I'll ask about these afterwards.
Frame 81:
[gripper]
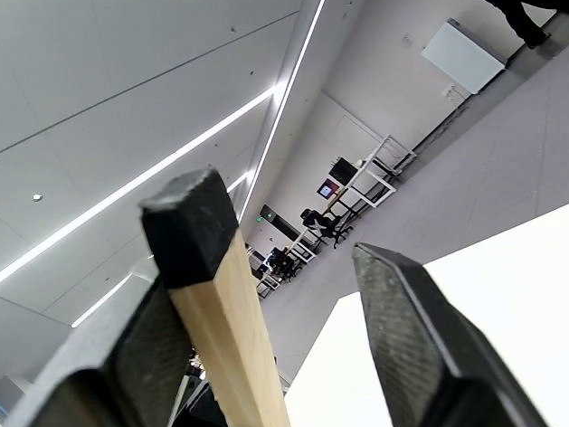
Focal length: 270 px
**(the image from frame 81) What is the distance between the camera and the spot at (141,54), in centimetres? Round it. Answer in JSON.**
{"result_cm": 205}

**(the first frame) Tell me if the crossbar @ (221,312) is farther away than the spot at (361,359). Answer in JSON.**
{"result": false}

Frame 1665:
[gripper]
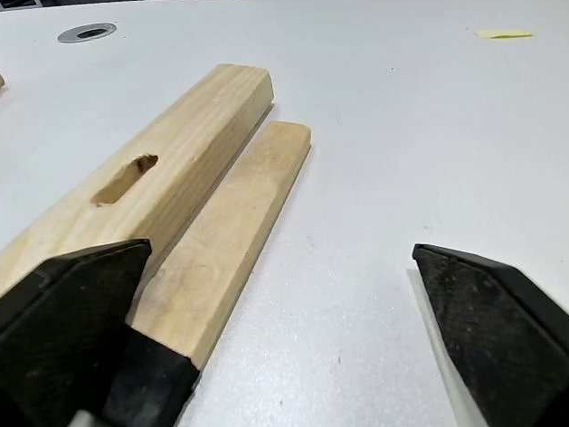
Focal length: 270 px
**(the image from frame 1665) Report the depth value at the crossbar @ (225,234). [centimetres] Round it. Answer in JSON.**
{"result_cm": 11}

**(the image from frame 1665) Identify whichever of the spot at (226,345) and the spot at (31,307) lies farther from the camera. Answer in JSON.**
{"result": "spot at (226,345)"}

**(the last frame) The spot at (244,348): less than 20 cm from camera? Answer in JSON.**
{"result": true}

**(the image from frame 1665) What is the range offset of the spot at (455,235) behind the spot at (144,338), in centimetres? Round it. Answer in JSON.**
{"result_cm": 3}

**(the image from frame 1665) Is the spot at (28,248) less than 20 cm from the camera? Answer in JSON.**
{"result": true}

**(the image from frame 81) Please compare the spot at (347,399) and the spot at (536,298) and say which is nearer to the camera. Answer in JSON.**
{"result": "spot at (536,298)"}

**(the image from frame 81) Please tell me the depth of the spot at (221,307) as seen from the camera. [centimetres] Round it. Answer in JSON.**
{"result_cm": 7}

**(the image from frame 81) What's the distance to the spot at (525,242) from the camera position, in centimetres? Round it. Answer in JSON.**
{"result_cm": 36}

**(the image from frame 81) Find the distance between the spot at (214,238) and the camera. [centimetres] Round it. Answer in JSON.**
{"result_cm": 7}

